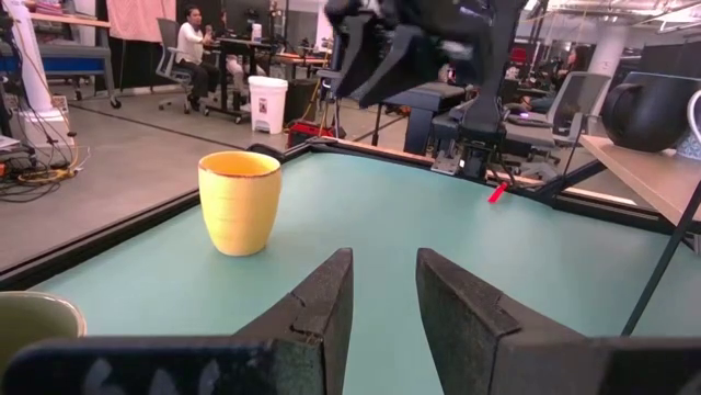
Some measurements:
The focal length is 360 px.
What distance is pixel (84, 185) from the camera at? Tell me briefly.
87.4 inches from the camera.
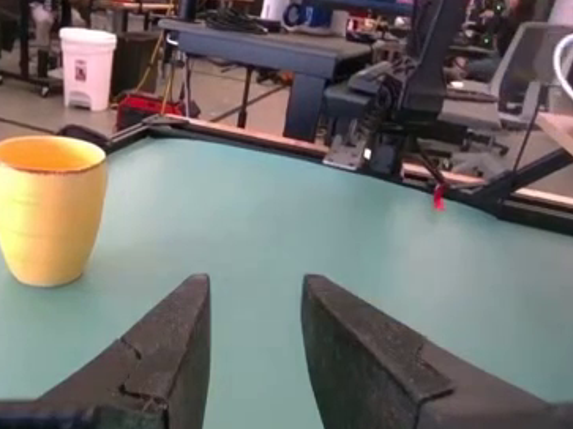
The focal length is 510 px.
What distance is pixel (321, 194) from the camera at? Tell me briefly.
26.9 inches from the camera.
